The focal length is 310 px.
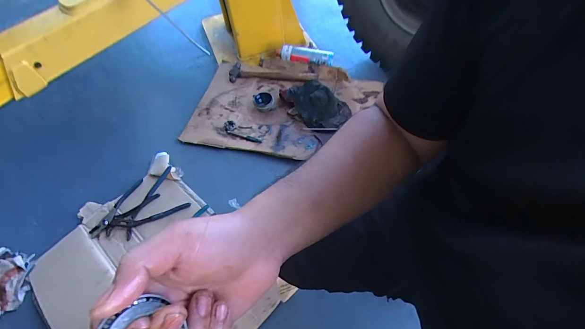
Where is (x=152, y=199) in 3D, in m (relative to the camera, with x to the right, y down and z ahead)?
(-0.421, 0.105, 0.919)

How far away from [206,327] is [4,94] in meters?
0.852

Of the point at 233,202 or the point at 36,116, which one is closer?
the point at 233,202

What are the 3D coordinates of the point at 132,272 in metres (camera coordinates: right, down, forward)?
(-0.093, 0.062, 0.177)

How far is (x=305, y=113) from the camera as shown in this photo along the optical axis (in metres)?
1.048

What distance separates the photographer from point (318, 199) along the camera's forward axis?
272 millimetres

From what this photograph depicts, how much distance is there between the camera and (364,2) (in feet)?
3.702

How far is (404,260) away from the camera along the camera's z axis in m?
0.449

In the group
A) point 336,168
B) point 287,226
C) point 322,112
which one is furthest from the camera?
point 322,112

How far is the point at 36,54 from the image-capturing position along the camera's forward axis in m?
0.755

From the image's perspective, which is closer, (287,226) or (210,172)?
(287,226)

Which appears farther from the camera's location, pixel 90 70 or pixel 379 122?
pixel 90 70

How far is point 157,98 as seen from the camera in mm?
1333

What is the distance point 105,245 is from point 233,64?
79.3 cm

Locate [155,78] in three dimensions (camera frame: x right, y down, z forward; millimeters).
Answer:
(-580, -363, 1293)

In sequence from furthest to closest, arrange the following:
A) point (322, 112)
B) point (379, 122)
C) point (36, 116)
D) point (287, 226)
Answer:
point (36, 116) > point (322, 112) > point (379, 122) > point (287, 226)

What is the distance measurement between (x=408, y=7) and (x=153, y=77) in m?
1.024

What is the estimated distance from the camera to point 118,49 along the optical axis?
3.971 feet

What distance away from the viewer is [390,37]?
45.23 inches

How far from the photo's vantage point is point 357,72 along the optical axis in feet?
4.105

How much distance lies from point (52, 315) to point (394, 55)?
1.311 meters

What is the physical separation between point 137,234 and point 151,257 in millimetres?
801

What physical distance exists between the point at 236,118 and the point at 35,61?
563 millimetres
